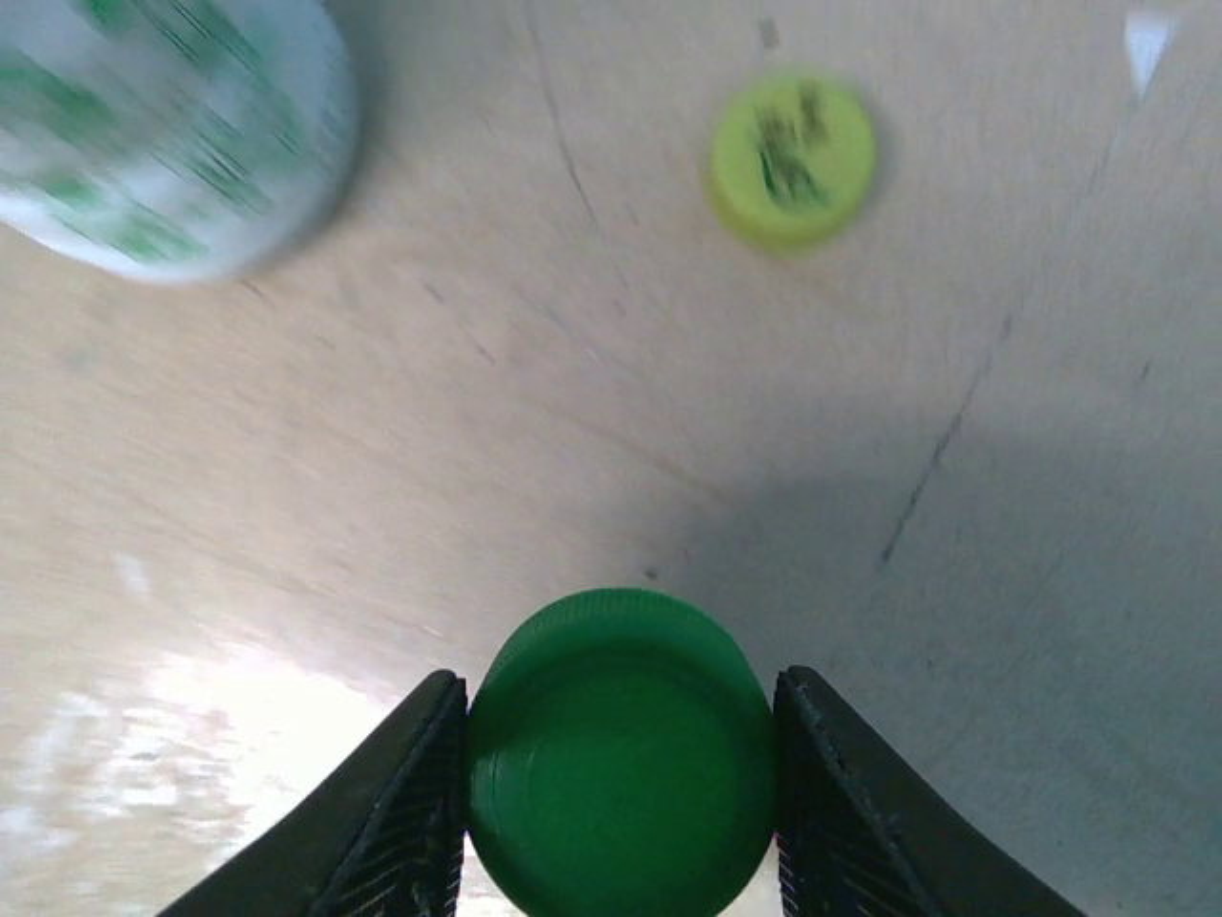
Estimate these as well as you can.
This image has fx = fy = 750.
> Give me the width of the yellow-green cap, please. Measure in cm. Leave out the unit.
3
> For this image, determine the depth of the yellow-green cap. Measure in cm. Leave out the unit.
13
